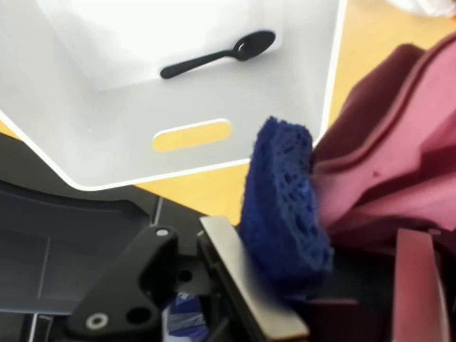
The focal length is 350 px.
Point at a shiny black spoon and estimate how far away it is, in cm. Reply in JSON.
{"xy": [255, 43], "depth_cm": 44.9}
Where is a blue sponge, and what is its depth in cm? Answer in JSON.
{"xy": [284, 239], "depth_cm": 9.5}
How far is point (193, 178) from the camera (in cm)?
73.5
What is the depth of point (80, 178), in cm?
42.5
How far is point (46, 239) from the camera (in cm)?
83.8
